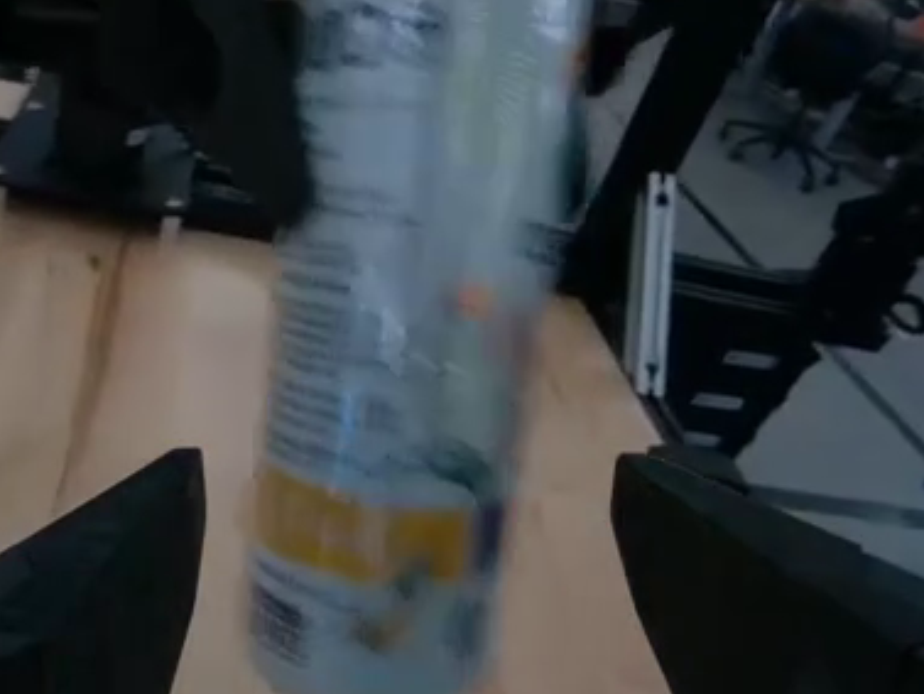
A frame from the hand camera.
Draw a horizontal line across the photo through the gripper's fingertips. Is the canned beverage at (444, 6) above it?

yes

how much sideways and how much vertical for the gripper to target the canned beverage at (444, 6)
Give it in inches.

right: 0.2, up: 2.6

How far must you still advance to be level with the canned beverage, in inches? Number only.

2.1

